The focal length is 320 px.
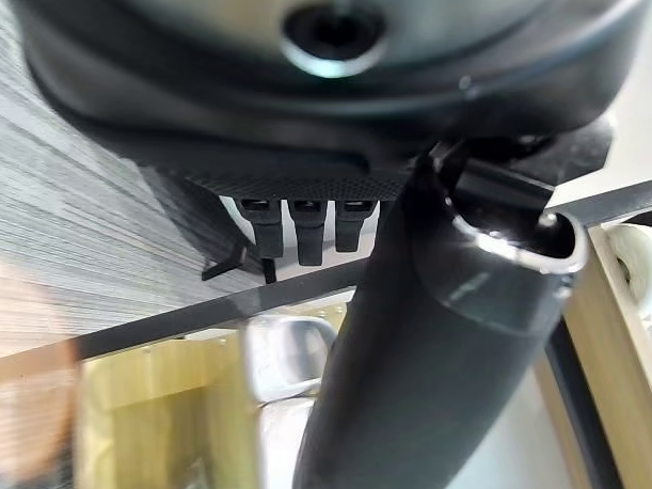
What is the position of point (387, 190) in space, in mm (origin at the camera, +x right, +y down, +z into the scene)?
(16, -14, 82)

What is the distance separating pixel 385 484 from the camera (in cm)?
6.9

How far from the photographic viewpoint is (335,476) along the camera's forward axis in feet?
0.24

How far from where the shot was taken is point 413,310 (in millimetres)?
53

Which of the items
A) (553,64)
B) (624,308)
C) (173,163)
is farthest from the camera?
(624,308)

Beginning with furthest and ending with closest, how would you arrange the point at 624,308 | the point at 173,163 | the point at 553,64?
the point at 624,308
the point at 173,163
the point at 553,64

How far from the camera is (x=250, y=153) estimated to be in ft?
0.19

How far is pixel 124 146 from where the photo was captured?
60mm

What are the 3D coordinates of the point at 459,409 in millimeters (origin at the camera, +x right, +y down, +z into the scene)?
(24, 30, 57)

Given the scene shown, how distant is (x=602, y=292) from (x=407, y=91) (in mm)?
323

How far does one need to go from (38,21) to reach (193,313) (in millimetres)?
267

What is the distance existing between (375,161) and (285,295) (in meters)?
0.23

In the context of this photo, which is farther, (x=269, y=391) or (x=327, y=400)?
(x=269, y=391)

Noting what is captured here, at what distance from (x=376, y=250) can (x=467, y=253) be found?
18 millimetres

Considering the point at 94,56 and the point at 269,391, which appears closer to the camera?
the point at 94,56

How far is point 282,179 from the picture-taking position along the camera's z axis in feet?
0.25

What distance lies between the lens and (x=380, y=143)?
0.06 metres

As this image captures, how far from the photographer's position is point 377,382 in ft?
0.20

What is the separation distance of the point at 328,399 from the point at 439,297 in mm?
40

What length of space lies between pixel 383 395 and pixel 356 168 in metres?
0.04

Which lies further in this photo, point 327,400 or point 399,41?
point 327,400

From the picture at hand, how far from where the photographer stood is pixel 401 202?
60 mm

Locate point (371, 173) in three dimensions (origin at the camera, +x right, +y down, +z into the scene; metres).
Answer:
(0.010, -0.015, 0.070)
